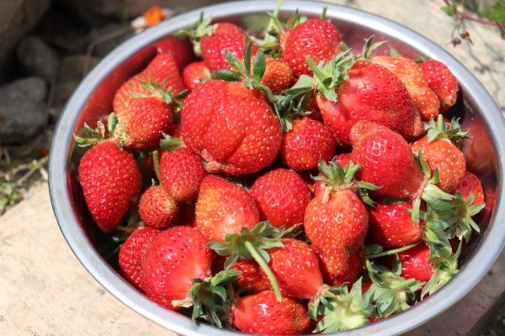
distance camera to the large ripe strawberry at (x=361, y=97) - 17.2 in
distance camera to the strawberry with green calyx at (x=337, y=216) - 16.4 in
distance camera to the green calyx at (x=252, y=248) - 16.1 in
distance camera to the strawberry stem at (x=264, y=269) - 15.9 in
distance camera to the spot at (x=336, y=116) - 17.5 in
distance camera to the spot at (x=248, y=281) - 16.9 in
